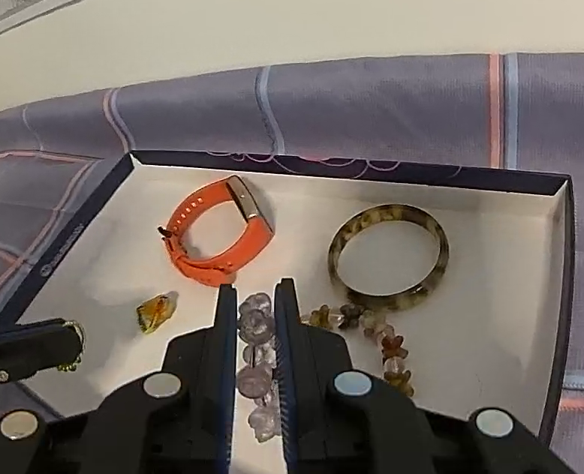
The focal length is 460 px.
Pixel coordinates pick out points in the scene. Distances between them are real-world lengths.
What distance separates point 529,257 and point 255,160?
16.7 centimetres

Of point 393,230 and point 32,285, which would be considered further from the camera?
point 32,285

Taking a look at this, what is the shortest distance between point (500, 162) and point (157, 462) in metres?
0.278

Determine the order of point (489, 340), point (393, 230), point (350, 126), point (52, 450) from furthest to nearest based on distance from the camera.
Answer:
point (350, 126) → point (393, 230) → point (489, 340) → point (52, 450)

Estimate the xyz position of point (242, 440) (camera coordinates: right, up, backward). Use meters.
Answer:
(-0.020, -0.093, -0.194)

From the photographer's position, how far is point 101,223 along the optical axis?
0.313m

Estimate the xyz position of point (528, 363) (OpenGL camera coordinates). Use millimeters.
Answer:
(102, -56, -175)

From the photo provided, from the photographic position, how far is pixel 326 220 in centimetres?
26.0

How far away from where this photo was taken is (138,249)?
29.6cm

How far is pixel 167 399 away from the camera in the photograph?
0.244 feet

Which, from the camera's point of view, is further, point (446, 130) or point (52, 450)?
point (446, 130)

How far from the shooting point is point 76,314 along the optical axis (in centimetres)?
27.3

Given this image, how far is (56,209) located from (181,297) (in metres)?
0.184

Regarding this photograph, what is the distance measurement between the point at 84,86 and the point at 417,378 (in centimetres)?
42.1

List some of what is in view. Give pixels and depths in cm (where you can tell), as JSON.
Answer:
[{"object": "amber pendant", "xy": [155, 311], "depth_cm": 24.6}, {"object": "brown bead bracelet", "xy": [392, 352]}, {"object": "clear crystal bracelet", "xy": [257, 341]}, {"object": "orange watch band", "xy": [222, 240]}, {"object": "tortoiseshell bangle", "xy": [389, 259]}, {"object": "dark blue tray", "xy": [561, 304], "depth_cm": 16.6}]

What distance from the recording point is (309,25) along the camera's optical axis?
0.290m

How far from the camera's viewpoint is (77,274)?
0.956 feet

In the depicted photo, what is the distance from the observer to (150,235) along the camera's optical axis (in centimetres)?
30.2
